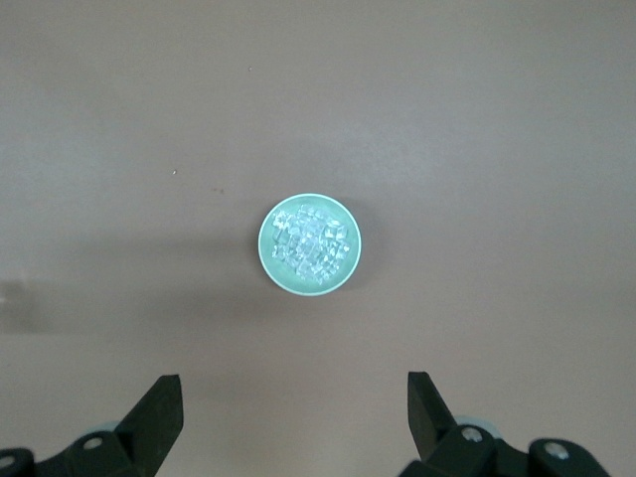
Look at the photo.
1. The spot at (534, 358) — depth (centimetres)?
The spot at (534, 358) sits about 57.8 cm away.
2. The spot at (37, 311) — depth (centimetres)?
The spot at (37, 311) sits about 56.7 cm away.
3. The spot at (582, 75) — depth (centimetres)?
The spot at (582, 75) sits about 52.4 cm away.
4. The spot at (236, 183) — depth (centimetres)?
The spot at (236, 183) sits about 54.3 cm away.
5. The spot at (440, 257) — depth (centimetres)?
The spot at (440, 257) sits about 55.8 cm away.
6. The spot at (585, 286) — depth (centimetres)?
The spot at (585, 286) sits about 56.3 cm away.
